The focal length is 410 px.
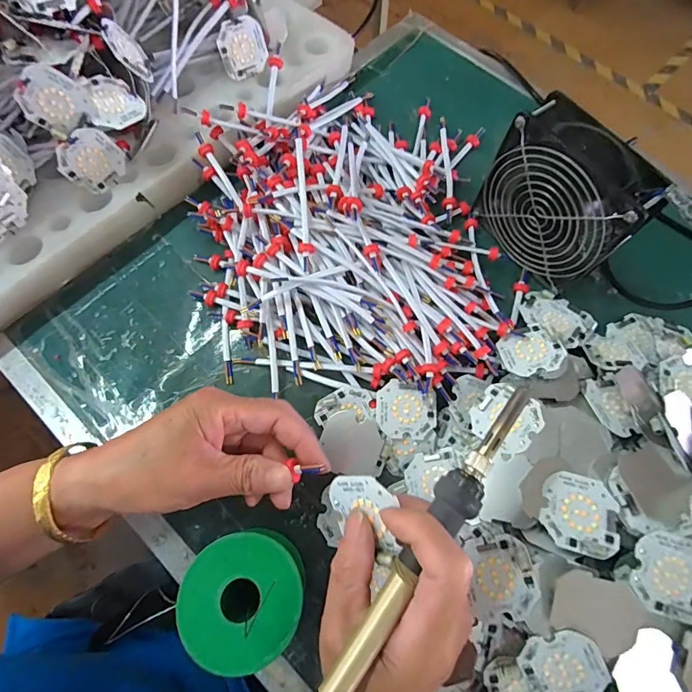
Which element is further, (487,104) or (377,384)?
(487,104)

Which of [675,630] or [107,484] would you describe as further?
[675,630]

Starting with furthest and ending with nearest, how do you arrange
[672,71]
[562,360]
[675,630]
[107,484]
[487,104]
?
1. [672,71]
2. [487,104]
3. [562,360]
4. [675,630]
5. [107,484]

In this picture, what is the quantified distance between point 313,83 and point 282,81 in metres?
0.035

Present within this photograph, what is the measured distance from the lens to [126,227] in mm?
377

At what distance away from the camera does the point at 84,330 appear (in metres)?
0.358

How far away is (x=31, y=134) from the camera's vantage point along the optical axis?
36.8 centimetres

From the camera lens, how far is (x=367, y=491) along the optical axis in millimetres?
216

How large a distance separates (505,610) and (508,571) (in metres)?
0.022

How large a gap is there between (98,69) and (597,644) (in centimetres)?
54.4

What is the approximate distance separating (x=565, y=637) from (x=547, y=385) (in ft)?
0.530

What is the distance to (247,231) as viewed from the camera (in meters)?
0.363

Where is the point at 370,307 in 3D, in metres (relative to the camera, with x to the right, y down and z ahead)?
(0.020, -0.032, 0.337)

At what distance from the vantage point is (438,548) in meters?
0.178

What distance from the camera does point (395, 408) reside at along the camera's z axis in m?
0.327

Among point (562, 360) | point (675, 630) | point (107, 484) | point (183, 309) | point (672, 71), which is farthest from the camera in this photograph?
point (672, 71)

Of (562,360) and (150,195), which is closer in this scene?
(562,360)

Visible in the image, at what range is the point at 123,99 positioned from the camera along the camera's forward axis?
34.0 cm

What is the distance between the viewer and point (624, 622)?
24.7cm

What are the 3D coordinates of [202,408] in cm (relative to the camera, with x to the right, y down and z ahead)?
(-8.1, 3.5, 23.4)

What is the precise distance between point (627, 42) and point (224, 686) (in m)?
2.317

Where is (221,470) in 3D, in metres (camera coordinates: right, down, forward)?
(-0.069, 0.069, 0.231)

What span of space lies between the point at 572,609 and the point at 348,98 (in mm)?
491
